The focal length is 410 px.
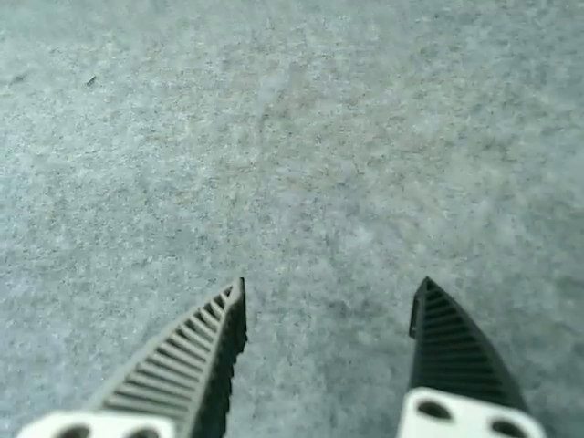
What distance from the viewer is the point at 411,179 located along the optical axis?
18.7 cm

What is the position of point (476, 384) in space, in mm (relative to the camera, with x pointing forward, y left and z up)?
(82, -37, -32)

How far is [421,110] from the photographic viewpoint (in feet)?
0.667

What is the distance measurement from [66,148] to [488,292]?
244 millimetres

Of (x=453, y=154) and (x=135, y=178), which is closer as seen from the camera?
(x=453, y=154)

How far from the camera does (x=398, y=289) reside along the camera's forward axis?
16.5 centimetres

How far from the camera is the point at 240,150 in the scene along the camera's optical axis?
0.721 ft

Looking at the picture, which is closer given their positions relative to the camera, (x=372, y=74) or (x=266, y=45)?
(x=372, y=74)

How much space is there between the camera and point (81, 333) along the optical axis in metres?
0.190

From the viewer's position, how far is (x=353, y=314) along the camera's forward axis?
0.165 meters

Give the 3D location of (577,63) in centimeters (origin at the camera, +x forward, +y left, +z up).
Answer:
(19.4, -13.6, 7.4)

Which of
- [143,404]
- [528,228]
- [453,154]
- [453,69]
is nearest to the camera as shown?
[143,404]

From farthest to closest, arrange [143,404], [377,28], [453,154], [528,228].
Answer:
[377,28]
[453,154]
[528,228]
[143,404]

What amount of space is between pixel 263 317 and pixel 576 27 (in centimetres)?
20.9

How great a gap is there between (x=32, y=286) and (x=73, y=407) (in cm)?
7.0

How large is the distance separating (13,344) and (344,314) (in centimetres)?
15.8

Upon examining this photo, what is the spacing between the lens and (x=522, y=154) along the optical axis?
0.179m

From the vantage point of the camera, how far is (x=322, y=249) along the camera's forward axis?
7.11 inches

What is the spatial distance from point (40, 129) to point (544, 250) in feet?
0.957

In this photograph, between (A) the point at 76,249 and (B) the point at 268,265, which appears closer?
(B) the point at 268,265

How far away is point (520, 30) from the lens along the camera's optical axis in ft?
0.697

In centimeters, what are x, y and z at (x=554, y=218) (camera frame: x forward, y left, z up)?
(16.3, -10.4, 0.1)

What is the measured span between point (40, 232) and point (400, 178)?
0.630 feet
